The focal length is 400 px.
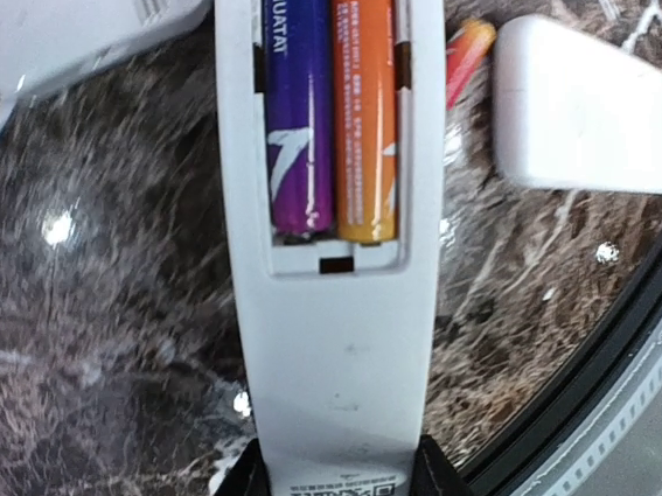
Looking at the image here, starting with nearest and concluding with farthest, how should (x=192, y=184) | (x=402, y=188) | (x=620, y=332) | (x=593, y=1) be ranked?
(x=402, y=188)
(x=192, y=184)
(x=593, y=1)
(x=620, y=332)

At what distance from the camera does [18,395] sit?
9.1 centimetres

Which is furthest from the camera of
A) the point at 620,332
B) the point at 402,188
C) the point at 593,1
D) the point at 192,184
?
the point at 620,332

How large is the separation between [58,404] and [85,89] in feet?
0.297

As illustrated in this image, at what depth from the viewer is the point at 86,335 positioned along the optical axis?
9.5 centimetres

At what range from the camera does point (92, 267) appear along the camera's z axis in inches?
3.60

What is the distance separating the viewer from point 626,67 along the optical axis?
0.107 m

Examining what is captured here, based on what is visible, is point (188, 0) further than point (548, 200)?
No

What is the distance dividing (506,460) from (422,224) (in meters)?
0.159

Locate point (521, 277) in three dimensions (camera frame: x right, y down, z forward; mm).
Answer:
(69, 11, 134)

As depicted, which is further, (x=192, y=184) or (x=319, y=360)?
(x=192, y=184)

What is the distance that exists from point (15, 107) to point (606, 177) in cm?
17.9

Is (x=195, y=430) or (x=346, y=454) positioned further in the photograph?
(x=195, y=430)

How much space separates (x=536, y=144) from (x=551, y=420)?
0.142 meters

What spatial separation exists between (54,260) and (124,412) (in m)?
0.050

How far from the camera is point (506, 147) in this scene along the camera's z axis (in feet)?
0.349

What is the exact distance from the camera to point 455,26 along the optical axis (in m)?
0.104

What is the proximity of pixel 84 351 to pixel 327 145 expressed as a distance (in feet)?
0.290

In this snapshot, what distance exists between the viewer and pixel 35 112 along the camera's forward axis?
77 millimetres

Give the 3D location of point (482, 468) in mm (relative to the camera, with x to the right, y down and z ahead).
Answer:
(71, 103, 159)

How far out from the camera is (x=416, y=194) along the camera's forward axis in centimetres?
6.5

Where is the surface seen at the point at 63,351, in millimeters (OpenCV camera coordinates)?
(-75, 30, 93)

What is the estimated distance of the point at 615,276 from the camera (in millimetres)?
155
